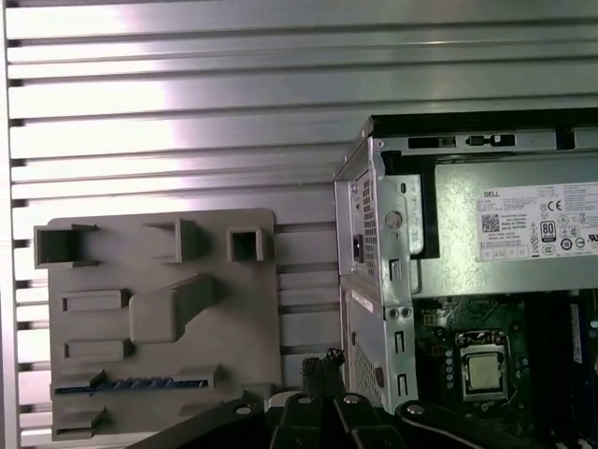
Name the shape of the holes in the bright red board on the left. The board on the left is grey-brown, not red.
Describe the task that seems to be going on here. A robot seems to be assembling or taking apart an open desktop computer.
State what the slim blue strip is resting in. A slot in the grey-brown holder on the left
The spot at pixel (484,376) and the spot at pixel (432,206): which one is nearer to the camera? The spot at pixel (432,206).
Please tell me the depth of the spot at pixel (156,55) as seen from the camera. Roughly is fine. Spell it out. Fourteen inches.
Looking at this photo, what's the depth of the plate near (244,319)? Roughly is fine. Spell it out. Fourteen inches.
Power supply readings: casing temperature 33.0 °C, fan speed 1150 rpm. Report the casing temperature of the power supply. The casing temperature of the power supply is 33.0 °C.
